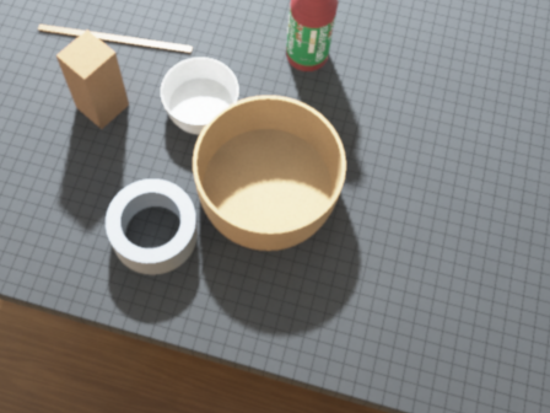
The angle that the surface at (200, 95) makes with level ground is 0 degrees.
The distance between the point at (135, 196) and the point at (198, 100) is 0.183m.
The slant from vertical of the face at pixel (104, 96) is 0 degrees.
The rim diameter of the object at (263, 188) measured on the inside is 0.180m.
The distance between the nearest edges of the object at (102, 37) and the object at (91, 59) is 0.071m.
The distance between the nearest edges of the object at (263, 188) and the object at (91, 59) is 0.135m.
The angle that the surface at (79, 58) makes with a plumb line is 90 degrees.
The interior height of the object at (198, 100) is 0.039m.
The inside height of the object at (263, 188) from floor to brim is 0.074m.
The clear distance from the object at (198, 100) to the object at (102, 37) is 0.045m.
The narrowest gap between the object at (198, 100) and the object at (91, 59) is 0.049m.
